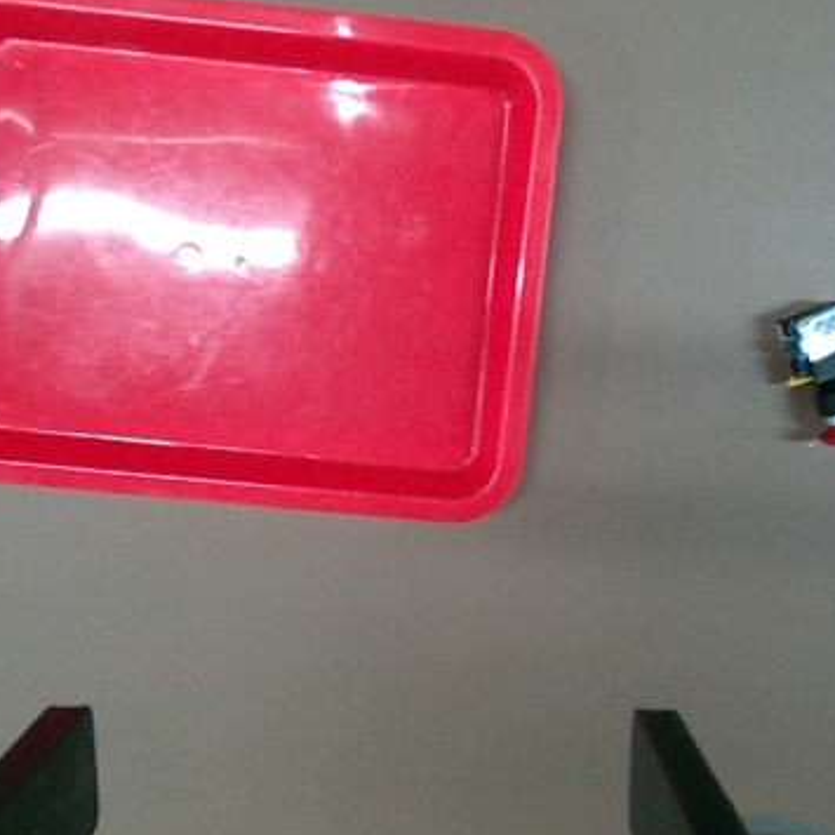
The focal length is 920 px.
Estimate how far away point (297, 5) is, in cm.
49.7
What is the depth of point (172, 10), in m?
0.463
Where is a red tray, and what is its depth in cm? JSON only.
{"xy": [234, 243], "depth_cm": 51.0}
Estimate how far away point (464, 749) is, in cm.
55.8
